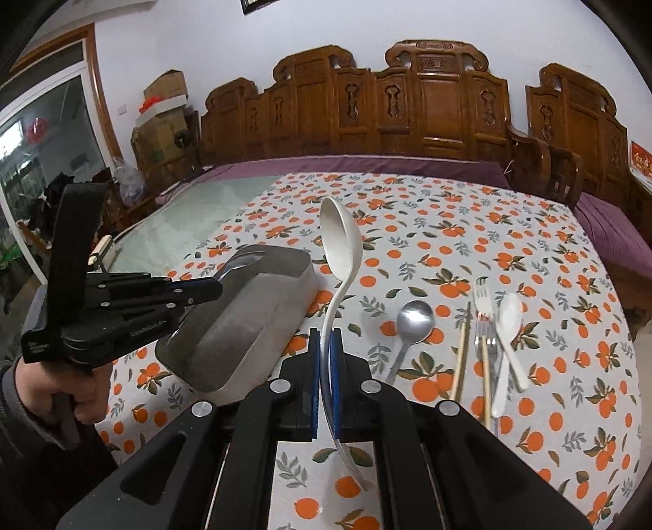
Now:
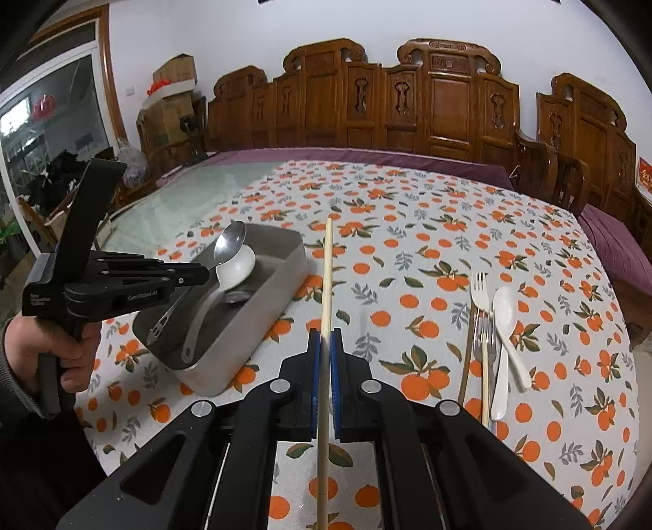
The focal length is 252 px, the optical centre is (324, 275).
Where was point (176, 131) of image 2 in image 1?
[171, 147]
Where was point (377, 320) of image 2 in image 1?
[386, 331]
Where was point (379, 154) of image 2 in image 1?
[374, 159]
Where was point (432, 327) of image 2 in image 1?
[438, 334]
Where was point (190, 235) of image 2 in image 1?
[197, 255]
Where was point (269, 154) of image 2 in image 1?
[266, 165]
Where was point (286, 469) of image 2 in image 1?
[313, 473]
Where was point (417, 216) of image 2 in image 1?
[416, 224]
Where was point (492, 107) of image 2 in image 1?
[482, 103]
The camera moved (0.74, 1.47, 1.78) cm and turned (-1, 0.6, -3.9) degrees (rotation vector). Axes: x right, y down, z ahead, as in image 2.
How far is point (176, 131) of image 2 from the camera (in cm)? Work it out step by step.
Match in image 1: (171, 147)
Lens distortion: too large to triangulate
Depth by eye ≈ 145.5 cm
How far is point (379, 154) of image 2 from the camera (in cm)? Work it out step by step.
Match in image 1: (374, 159)
Lens distortion: too large to triangulate
Depth by eye ≈ 104.6 cm
